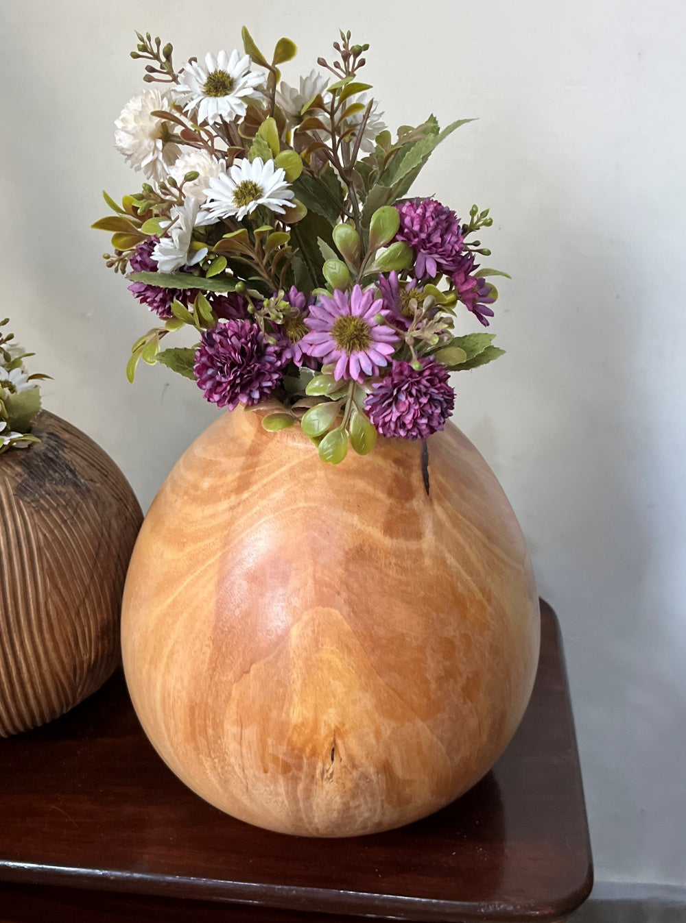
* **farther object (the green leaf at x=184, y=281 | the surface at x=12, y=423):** The surface at x=12, y=423
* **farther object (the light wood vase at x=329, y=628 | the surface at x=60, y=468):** The surface at x=60, y=468
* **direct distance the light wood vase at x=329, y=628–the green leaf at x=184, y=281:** 20 cm
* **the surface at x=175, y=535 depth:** 63 cm
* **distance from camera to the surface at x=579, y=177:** 78 cm
